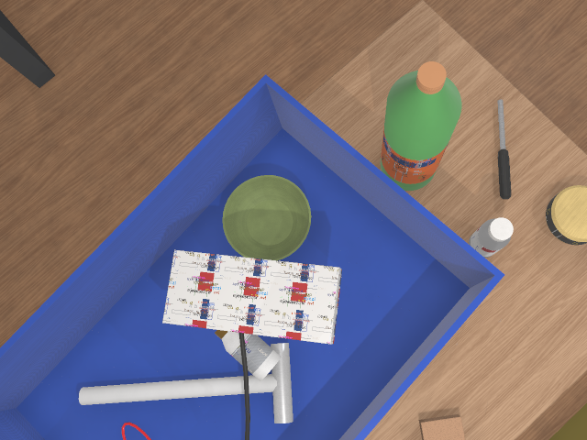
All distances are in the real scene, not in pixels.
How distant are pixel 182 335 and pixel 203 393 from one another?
96mm

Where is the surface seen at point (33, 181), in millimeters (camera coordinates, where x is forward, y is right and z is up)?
(1788, -772, 113)

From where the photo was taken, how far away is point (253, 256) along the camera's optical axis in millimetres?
874

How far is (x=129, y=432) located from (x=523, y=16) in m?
1.562

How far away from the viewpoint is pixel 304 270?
74.4 cm

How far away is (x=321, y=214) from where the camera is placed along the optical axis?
0.904 metres

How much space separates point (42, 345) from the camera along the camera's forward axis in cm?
81.2

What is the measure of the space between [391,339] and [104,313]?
43.4 centimetres

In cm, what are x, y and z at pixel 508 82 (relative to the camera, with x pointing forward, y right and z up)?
(91.6, 34.3, 21.9)

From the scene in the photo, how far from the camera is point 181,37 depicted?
72.23 inches

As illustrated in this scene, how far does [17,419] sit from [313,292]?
487 millimetres

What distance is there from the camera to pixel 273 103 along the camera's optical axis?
0.840 meters

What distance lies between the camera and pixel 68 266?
1.721m

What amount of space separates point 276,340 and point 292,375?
55 mm

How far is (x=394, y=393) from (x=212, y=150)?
1.286ft

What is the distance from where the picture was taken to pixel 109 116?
1.805 meters

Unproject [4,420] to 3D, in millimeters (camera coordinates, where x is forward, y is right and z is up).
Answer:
(845, -405, -281)

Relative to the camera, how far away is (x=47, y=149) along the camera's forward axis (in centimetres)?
180.5
